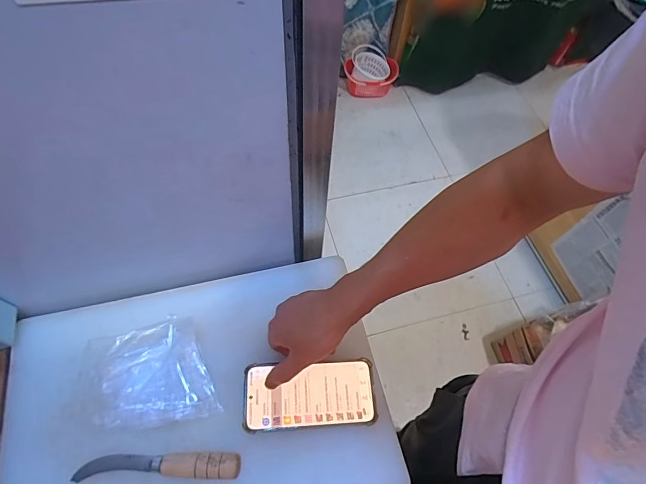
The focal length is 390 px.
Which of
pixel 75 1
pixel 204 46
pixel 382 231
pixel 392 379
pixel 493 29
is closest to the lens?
pixel 75 1

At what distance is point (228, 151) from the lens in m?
0.369

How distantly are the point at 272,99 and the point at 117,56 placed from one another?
0.117 meters

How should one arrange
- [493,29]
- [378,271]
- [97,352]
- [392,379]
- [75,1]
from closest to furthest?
[75,1]
[378,271]
[97,352]
[392,379]
[493,29]

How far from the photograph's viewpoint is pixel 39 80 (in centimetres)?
27.6

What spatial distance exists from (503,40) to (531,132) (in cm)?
44.6

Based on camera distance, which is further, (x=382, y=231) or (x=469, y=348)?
(x=382, y=231)

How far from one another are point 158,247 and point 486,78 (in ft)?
6.459

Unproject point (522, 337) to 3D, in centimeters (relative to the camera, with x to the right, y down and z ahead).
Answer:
(60.3, 28.9, 118.0)

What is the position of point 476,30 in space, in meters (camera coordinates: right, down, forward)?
(0.675, -0.930, 1.719)

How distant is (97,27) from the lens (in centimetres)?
25.1

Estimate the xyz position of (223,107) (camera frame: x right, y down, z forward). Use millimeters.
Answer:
(-82, -112, 328)

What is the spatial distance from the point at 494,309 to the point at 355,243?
1.802 feet

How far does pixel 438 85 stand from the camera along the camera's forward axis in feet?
6.340

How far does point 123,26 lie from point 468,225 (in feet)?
1.079

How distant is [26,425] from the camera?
45.8cm

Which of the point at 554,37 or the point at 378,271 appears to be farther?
the point at 554,37

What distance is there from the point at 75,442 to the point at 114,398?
65mm

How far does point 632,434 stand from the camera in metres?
0.216

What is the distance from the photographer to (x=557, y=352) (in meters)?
0.346

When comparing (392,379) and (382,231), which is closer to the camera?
(392,379)

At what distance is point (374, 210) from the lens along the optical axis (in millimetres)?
1593

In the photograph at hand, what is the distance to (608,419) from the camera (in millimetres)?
231
